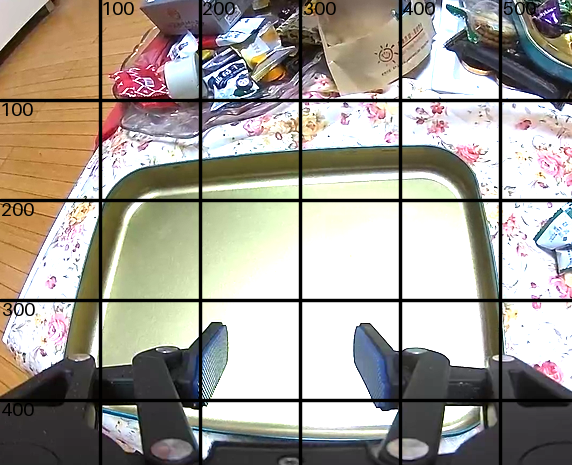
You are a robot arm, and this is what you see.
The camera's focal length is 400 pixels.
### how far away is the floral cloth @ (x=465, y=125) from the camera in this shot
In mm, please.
336 mm

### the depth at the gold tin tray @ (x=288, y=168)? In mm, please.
340 mm

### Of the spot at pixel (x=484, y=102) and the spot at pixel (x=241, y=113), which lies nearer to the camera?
The spot at pixel (x=484, y=102)

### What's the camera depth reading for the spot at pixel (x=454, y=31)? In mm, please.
391 mm

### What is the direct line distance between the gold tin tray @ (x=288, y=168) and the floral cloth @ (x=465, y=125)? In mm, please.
170 mm

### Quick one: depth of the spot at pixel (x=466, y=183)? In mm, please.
294 mm

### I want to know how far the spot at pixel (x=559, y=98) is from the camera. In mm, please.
309 mm

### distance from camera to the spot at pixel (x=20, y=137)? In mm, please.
1057 mm

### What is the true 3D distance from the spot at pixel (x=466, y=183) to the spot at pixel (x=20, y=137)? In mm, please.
1287 mm

